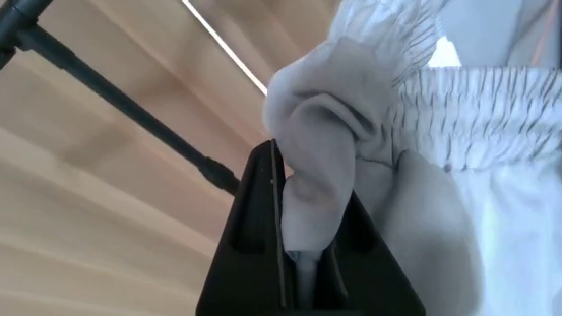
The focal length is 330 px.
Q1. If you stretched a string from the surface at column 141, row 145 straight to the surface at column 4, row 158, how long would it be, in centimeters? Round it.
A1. 22

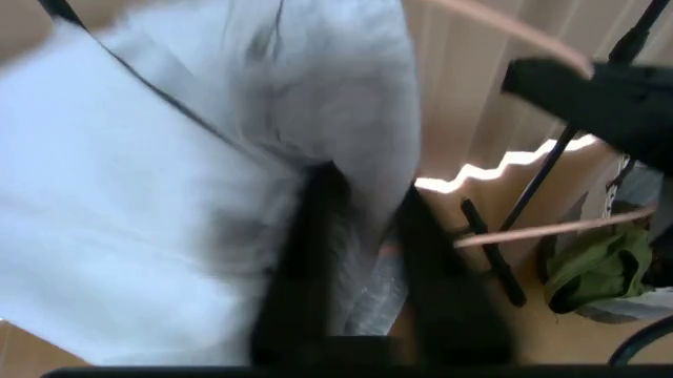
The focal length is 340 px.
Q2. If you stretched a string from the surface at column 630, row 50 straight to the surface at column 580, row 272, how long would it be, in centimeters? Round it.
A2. 52

